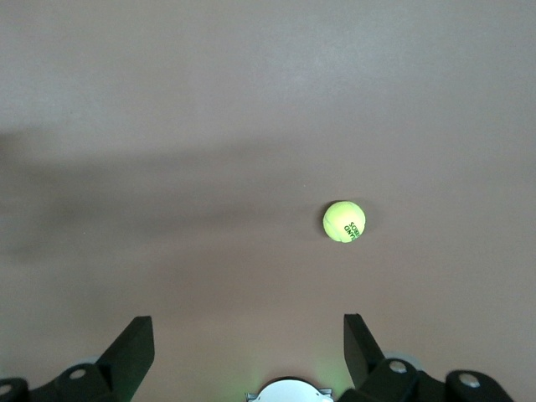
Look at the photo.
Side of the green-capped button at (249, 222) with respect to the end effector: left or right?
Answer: no green-capped button in view
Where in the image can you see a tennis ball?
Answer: (344, 221)
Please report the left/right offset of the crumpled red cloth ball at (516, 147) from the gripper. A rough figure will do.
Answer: not in this picture
